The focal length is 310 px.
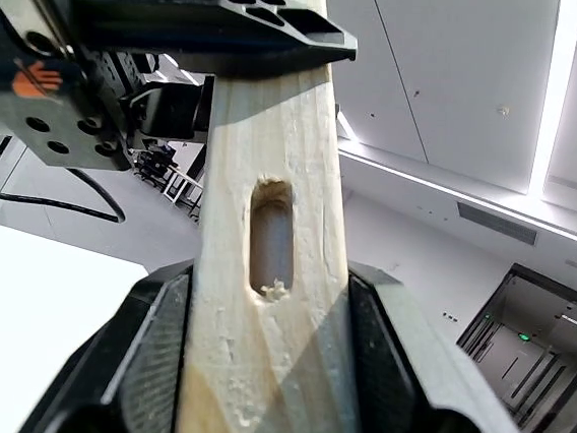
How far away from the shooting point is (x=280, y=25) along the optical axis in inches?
4.29

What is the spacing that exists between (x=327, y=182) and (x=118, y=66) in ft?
0.30

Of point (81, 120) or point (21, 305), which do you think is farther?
point (21, 305)

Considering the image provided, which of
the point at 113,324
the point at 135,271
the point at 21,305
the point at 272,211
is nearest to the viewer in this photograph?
the point at 113,324

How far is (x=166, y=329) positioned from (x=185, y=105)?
0.355 feet

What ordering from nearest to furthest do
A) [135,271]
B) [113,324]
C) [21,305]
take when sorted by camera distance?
[113,324] → [21,305] → [135,271]

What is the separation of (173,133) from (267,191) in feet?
0.23

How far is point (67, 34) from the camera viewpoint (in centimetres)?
9.5

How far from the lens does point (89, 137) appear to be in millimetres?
112

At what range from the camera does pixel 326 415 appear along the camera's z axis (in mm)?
66

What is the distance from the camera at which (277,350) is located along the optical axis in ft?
0.23

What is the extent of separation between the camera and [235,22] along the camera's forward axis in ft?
0.34

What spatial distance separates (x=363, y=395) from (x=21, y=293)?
568 millimetres

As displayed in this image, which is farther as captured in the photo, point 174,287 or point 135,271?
point 135,271

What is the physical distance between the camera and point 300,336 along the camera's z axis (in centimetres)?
7.3

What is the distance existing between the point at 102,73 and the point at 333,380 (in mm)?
122

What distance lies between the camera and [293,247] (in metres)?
0.08

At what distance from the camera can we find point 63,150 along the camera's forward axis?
0.12 m

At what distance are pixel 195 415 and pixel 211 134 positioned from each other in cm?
7.8

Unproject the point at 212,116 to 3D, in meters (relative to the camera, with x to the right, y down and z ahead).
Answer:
(-0.025, -0.032, 0.103)

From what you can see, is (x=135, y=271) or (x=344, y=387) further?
(x=135, y=271)

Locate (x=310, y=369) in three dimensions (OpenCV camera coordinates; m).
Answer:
(0.005, 0.036, 0.069)

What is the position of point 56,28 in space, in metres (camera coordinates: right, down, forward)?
(-0.069, -0.055, 0.092)
